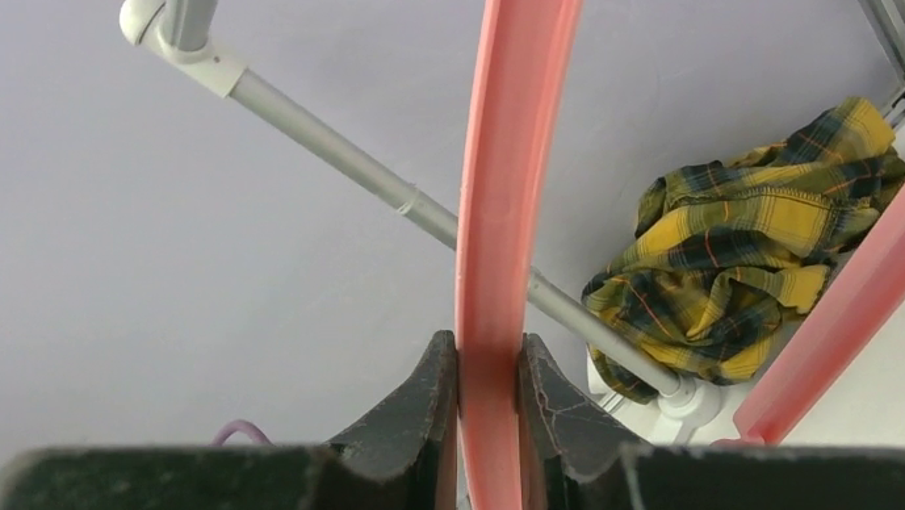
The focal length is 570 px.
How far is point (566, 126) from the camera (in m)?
0.558
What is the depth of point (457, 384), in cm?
11.8
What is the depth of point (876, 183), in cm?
48.7
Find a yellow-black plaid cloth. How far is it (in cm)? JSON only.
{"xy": [748, 224], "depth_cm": 47.2}
